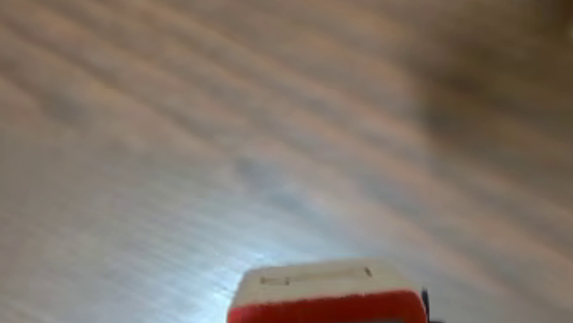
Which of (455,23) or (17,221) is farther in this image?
(17,221)

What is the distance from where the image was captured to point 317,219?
7.53 inches

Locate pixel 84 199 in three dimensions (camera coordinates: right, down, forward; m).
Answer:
(-0.076, 0.014, 0.214)

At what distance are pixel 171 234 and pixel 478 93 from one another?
0.388 ft

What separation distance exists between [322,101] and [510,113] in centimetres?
6.1

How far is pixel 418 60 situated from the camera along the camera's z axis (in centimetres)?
17.9

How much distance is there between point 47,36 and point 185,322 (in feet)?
0.387

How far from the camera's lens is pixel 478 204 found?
0.177 m

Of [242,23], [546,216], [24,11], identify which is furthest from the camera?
[24,11]

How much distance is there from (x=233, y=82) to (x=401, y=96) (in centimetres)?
5.8

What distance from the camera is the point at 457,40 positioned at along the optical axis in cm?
17.5

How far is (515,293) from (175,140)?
0.128 meters

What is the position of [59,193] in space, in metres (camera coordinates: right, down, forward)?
(-0.086, 0.013, 0.216)

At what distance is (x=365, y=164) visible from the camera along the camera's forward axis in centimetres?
18.6

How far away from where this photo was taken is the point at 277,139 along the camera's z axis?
193mm

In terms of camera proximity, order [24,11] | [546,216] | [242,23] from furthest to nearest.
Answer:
[24,11] → [242,23] → [546,216]

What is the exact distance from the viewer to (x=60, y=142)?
0.703ft

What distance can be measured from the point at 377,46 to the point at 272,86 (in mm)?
38

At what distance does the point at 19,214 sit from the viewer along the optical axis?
222 mm

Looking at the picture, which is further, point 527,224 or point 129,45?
point 129,45

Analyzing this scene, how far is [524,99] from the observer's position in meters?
0.171

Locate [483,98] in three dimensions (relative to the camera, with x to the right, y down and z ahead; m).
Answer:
(0.063, -0.020, 0.174)

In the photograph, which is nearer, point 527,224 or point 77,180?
point 527,224
